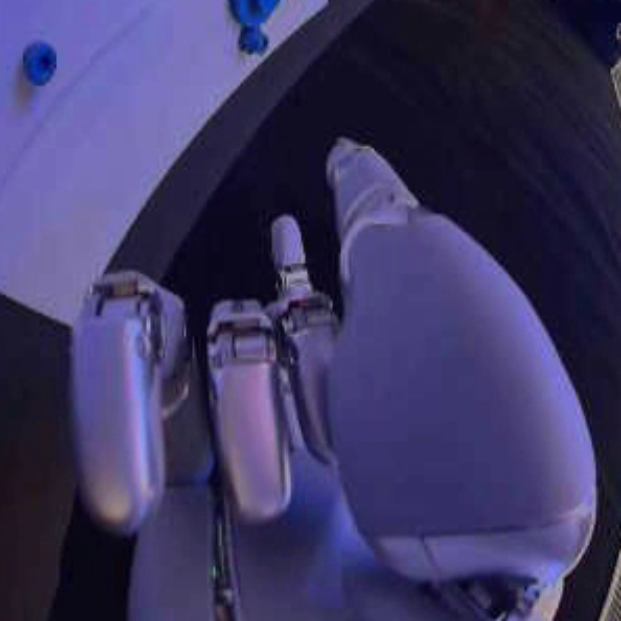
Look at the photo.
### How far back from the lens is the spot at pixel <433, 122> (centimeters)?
70.5 cm

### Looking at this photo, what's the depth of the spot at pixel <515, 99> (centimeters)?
76.7 cm

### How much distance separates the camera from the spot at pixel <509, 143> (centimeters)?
72.8 cm

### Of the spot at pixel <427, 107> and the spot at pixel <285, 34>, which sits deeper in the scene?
the spot at pixel <427, 107>

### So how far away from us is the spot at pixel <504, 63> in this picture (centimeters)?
79.8 cm

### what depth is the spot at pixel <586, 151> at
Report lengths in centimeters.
77.5 cm

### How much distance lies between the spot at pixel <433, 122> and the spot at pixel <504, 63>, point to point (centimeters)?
57.1 cm

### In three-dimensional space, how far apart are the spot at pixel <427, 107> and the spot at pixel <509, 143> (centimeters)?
32.3 cm

